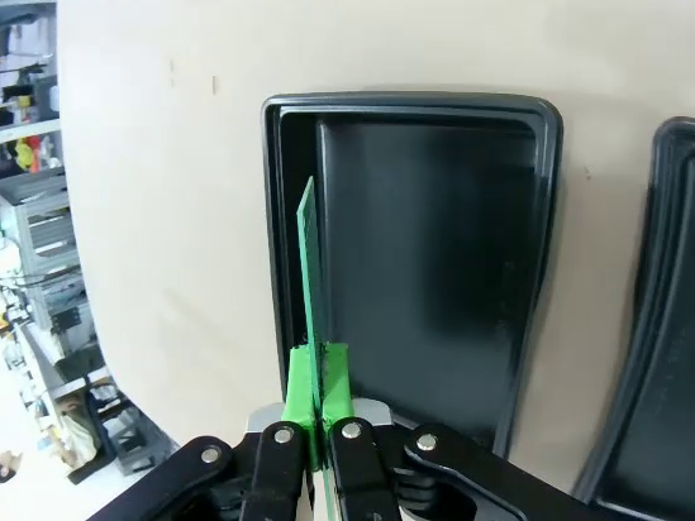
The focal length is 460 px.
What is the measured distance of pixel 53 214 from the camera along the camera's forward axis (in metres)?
2.207

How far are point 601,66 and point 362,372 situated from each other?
19.9 centimetres

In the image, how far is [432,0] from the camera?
17.3cm

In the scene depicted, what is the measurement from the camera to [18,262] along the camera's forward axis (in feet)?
5.358

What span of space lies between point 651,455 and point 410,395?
0.130 metres

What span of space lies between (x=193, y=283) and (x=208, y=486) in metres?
0.288

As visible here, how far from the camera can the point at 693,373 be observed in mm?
141

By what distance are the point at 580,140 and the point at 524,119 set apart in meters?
0.032

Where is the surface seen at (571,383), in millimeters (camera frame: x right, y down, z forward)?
(99, 54, 181)

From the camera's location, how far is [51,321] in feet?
5.916

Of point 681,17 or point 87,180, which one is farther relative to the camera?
point 87,180

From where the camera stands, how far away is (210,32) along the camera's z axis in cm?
26.6

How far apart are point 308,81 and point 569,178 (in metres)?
0.140

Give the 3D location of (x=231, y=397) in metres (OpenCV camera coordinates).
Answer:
(-0.100, 0.119, 0.376)

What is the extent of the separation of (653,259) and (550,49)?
0.087 meters

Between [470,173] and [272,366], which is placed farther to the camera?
[272,366]

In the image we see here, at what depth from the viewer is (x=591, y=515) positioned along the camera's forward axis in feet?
0.238

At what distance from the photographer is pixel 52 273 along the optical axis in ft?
5.887

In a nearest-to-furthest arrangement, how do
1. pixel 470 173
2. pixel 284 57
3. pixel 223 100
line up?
pixel 470 173 → pixel 284 57 → pixel 223 100

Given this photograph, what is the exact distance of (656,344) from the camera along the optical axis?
5.84 inches

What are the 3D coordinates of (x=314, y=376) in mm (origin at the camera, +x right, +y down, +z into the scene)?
(-9, 31, 122)

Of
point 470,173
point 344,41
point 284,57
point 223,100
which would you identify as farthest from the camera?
point 223,100
